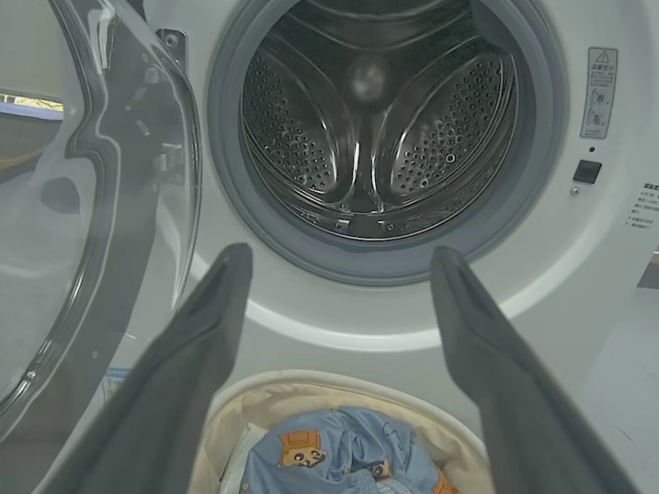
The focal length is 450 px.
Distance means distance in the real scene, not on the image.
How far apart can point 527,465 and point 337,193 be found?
2.662ft

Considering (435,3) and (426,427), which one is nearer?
(426,427)

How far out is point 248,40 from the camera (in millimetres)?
385

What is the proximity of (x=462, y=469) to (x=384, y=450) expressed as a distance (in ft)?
0.309

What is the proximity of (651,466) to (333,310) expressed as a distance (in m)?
0.635

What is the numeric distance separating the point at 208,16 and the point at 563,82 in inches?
12.74

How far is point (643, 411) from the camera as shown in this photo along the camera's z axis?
2.782 ft

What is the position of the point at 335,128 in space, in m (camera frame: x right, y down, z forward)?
(0.010, -0.214, 0.804)

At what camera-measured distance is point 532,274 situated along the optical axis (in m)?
0.498

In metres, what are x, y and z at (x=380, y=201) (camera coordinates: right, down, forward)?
(0.096, -0.087, 0.857)

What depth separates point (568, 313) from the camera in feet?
1.645

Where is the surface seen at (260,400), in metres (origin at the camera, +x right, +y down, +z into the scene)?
(-0.078, 0.173, 0.534)

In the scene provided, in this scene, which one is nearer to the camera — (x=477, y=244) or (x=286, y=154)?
(x=477, y=244)

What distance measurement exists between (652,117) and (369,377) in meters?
0.407

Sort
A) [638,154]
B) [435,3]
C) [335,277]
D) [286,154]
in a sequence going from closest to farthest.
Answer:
[638,154] < [335,277] < [435,3] < [286,154]

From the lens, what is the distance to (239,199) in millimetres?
469

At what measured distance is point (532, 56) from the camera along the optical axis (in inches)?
14.91

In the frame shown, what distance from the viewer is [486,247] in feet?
1.598

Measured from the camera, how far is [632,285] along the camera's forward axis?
48.1cm

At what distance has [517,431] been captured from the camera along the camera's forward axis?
68mm

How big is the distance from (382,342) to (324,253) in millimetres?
132

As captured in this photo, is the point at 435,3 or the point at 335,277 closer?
the point at 335,277

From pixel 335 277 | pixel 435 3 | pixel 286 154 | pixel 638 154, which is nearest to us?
pixel 638 154
